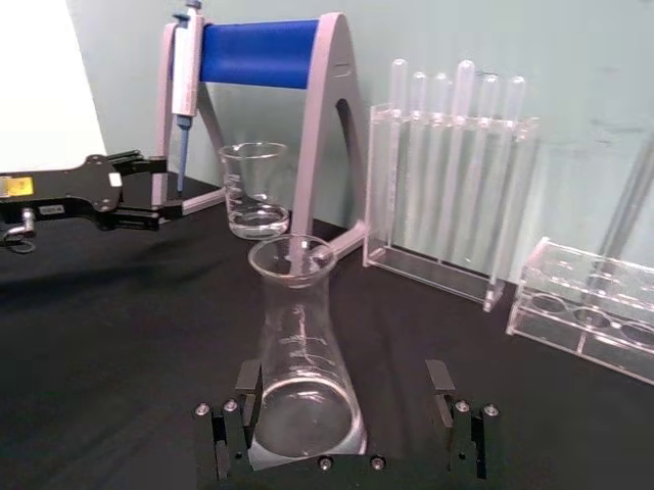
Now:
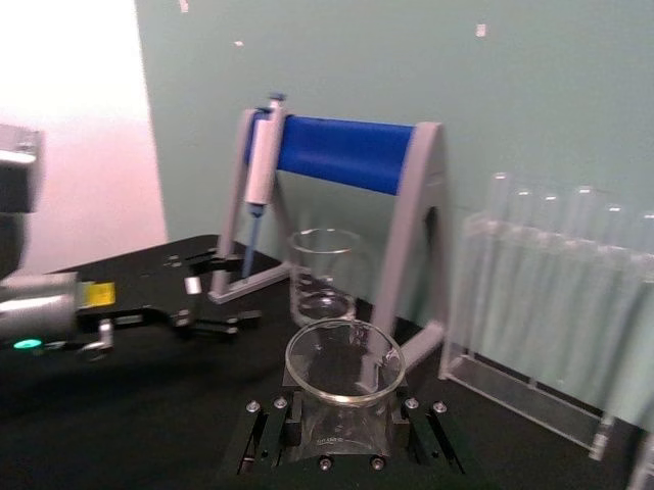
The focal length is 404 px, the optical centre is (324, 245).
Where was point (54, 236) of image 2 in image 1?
out of view
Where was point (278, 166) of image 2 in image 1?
[201, 76]
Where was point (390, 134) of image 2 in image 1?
[300, 29]
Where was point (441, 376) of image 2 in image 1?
[364, 262]
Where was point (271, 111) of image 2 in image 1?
[188, 19]
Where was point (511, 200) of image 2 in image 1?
[409, 85]
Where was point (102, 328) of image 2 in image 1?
[23, 216]
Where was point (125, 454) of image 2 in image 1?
[65, 337]
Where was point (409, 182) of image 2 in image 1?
[316, 72]
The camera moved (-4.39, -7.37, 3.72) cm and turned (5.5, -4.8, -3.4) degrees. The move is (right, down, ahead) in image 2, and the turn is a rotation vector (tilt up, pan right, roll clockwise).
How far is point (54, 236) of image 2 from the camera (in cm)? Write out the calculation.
In image 1: out of view, so can't triangulate
Depth by eye ≈ 89.2 cm
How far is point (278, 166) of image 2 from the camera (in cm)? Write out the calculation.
In image 1: (201, 76)
Lens distortion: small
Corrected for the turn = (201, 76) rotated by (-5.5, 4.8, 3.4) degrees = (249, 117)
Parallax in y = 117 - 166 = -49 px
Pixels from centre = 117 - 245 = -128 px
Depth = (focal length · move down - pixels from centre · move ahead) / parallax = (404 · (-7.37) - (-128) · 3.72) / (-49) = (-2977.48 - (-476.16)) / (-49) = -2501.32 / (-49) = 51.0 cm
